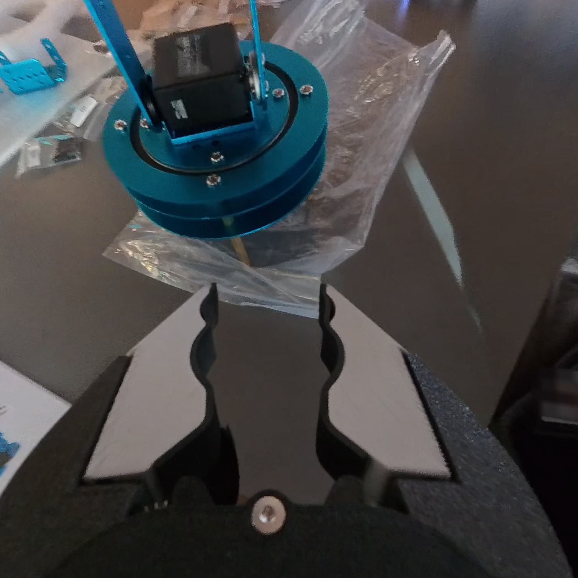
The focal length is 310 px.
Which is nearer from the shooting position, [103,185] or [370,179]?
[370,179]

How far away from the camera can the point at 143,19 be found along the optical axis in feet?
1.197

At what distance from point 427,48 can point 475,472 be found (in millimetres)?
352

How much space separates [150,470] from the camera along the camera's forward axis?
5.7 centimetres

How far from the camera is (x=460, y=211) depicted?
0.220 metres

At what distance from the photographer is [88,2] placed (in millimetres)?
107

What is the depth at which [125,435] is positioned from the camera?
6.4cm

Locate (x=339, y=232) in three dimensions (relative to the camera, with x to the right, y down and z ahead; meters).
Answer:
(0.034, -0.037, 0.219)

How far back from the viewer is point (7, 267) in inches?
8.91

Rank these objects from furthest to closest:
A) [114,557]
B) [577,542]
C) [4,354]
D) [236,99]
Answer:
[577,542], [4,354], [236,99], [114,557]

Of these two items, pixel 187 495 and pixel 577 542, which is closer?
pixel 187 495

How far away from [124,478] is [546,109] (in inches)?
13.57

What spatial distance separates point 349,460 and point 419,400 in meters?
0.024

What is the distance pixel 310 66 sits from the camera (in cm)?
17.8

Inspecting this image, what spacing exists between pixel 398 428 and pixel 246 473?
11.8 cm

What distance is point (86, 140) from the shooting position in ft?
0.933

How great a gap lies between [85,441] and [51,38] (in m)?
0.473

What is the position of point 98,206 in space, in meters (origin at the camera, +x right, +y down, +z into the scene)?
(-0.155, -0.065, 0.248)

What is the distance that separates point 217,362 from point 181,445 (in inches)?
4.84

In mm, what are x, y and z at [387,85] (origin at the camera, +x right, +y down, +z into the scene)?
(81, -168, 281)

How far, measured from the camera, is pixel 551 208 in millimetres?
216

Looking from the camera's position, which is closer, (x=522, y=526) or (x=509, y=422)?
(x=522, y=526)

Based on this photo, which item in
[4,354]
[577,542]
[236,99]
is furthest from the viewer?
[577,542]
